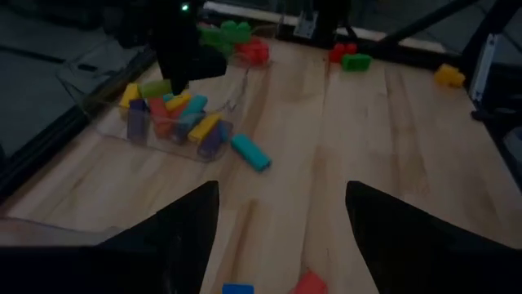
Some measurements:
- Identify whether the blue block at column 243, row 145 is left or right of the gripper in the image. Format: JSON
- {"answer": "left"}
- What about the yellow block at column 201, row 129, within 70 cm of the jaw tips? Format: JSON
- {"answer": true}
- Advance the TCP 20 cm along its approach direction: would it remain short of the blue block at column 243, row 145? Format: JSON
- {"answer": true}
